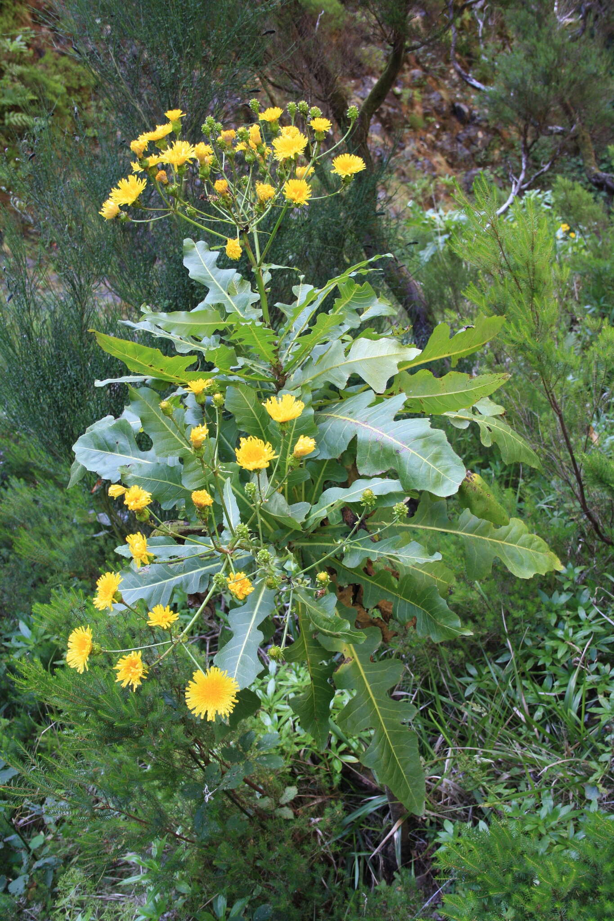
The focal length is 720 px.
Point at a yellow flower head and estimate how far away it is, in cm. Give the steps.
Pixel: (211, 694)
Endpoints: (188, 705), (235, 681)
Apparent span = √((235 - 188)² + (705 - 681)²) = 53 px
Physical span ≈ 5.3 cm
Distance = focal length · physical span / apparent span = 720 · 5.3 / 53 = 72.0 cm
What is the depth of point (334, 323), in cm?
87.7
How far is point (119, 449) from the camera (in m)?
0.973
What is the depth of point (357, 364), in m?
0.883
